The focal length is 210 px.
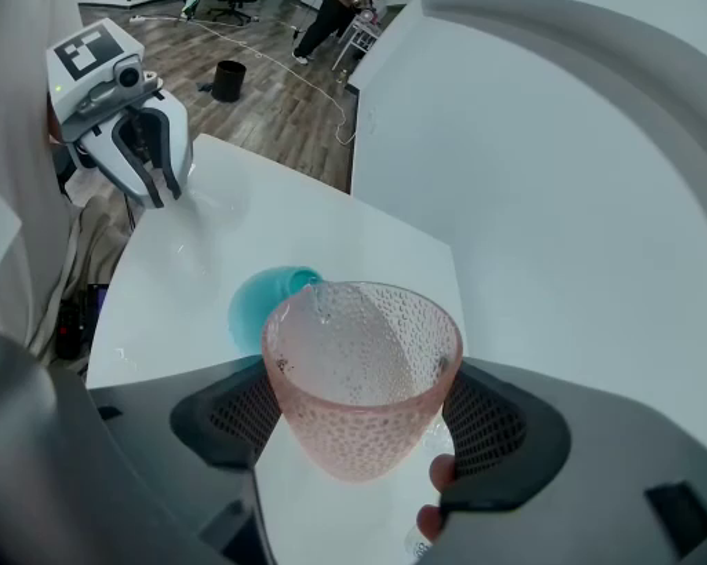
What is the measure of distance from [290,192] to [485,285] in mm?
510

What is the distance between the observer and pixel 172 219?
202 millimetres

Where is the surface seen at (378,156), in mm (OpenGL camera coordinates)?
(155, 809, -1180)

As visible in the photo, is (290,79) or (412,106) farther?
(290,79)

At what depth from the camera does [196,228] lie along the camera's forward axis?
0.713ft

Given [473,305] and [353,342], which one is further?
[473,305]

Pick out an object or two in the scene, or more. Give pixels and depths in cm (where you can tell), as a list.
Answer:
- cup (360,376): 11.5 cm
- container (268,301)

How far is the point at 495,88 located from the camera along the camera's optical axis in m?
0.487

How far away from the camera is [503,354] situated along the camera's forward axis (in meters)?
0.412

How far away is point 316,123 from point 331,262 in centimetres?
186.3

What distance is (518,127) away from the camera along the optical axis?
42.3 cm

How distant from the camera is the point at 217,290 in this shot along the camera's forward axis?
0.217m

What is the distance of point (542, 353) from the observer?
33.8 centimetres

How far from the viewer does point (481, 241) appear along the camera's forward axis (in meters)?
0.517

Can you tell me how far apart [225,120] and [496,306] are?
1.803m

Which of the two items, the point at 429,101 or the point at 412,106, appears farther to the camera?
the point at 412,106

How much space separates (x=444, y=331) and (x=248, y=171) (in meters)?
0.333

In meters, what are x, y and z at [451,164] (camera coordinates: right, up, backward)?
(0.369, 0.438, -0.655)
